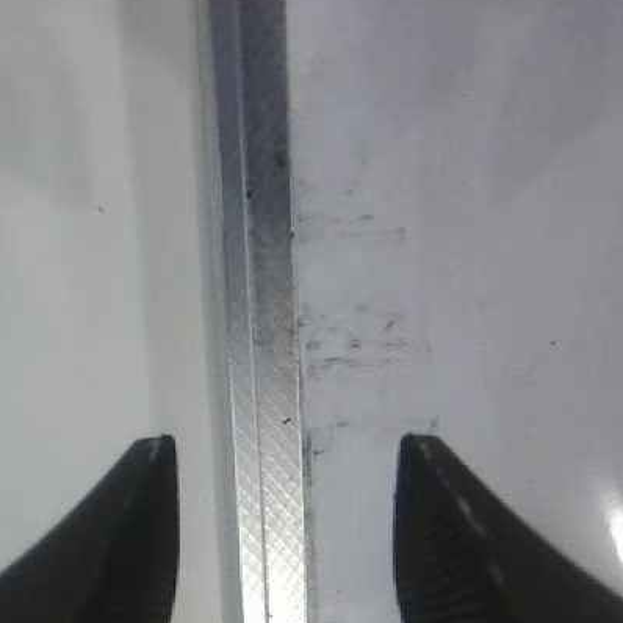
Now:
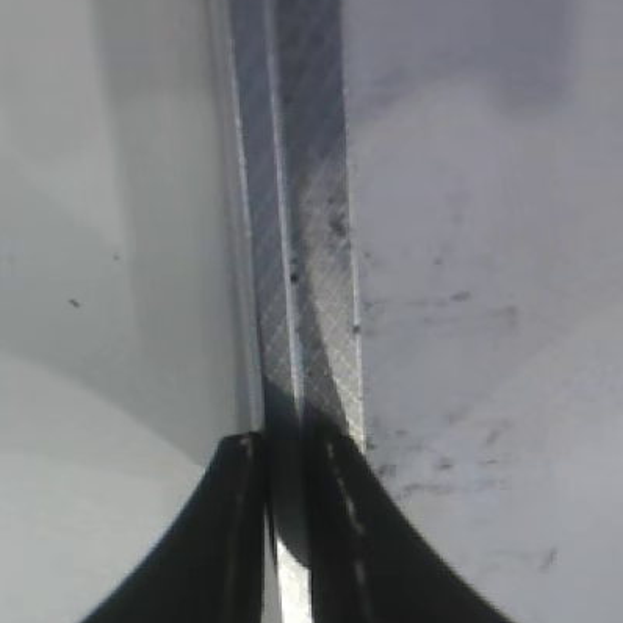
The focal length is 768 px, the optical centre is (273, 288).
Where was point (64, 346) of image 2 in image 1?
[84, 240]
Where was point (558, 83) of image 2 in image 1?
[432, 73]
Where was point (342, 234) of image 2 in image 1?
[283, 165]
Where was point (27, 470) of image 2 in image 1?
[50, 332]
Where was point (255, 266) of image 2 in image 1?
[223, 185]
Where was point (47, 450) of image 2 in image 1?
[66, 317]
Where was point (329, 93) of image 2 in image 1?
[278, 67]
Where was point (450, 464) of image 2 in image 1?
[358, 344]
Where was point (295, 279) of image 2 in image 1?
[249, 195]
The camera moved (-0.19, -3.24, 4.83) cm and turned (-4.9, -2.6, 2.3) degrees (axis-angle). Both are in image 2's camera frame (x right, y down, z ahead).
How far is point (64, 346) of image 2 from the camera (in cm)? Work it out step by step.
In image 1: (84, 240)
Lens distortion: small
Without the rotation = (84, 240) rotated by (4.9, 2.6, -2.3) degrees = (116, 181)
Disparity in y = 181 - 346 = -165 px
Pixels from centre = 181 - 288 = -107 px
Depth = (focal length * move down - pixels from centre * move ahead) / disparity = (768 * (-3.24) - (-107) * 4.83) / (-165) = (-2488.32 - (-516.81)) / (-165) = -1971.51 / (-165) = 11.9 cm
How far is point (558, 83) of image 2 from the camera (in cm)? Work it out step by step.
In image 1: (432, 73)
Lens distortion: small
Without the rotation = (432, 73) rotated by (4.9, 2.6, -2.3) degrees = (463, -10)
Disparity in x = 463 - 558 = -95 px
Pixels from centre = 463 - 273 = 190 px
Depth = (focal length * move right - pixels from centre * move ahead) / disparity = (768 * (-0.19) - 190 * 4.83) / (-95) = (-145.92 - 917.7) / (-95) = -1063.62 / (-95) = 11.2 cm
